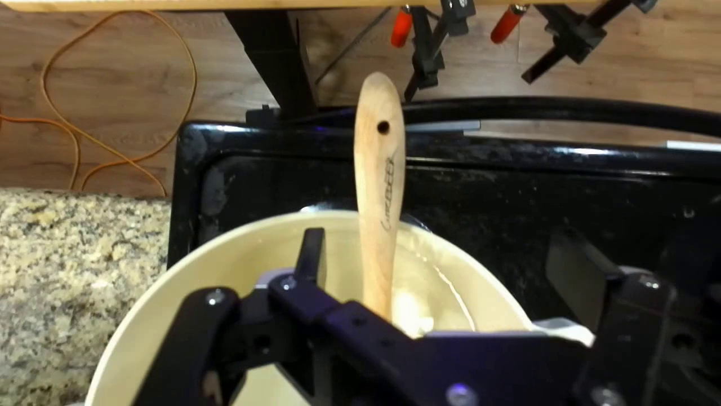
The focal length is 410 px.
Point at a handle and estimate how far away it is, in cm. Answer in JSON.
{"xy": [379, 142], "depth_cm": 16.9}
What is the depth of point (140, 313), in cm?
20.4
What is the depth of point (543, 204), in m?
0.343
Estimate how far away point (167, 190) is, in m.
1.235
